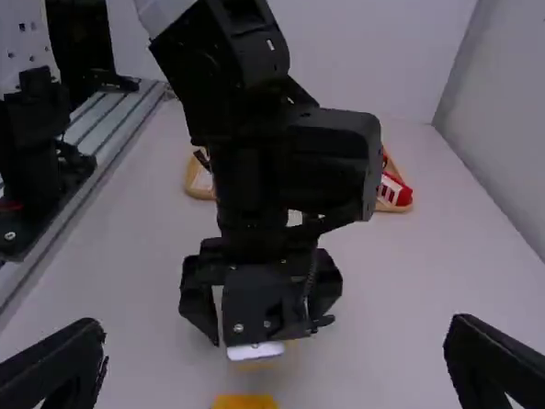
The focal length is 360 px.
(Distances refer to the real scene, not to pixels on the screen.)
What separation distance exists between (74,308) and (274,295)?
0.25 metres

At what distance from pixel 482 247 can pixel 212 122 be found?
1.597 feet

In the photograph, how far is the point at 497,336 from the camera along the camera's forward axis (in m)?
0.08

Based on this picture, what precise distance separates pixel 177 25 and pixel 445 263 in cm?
45.7

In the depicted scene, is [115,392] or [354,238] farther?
[354,238]

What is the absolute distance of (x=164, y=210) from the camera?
529 mm

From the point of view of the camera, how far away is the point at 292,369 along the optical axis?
35.4cm

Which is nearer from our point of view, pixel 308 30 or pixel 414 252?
pixel 414 252

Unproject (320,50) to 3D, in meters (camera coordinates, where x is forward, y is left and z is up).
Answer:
(0.819, -0.109, 0.352)

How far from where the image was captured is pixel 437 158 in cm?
76.2

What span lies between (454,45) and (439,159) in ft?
0.91

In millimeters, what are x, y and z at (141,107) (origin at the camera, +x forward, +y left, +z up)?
(736, 267, 199)

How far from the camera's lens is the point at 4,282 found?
0.35 meters

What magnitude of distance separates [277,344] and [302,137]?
5.55 inches

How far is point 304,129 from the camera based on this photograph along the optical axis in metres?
0.22

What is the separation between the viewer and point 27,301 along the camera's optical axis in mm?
382

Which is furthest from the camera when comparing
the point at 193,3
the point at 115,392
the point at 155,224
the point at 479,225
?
the point at 479,225

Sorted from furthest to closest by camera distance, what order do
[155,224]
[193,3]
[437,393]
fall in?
[155,224], [437,393], [193,3]

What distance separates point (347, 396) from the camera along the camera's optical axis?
0.34 m

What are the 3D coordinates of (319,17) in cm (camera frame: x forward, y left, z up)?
(77.9, -10.2, 40.6)

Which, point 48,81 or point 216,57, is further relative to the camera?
point 48,81

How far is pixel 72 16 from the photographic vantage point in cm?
156.3

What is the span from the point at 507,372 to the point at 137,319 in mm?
374
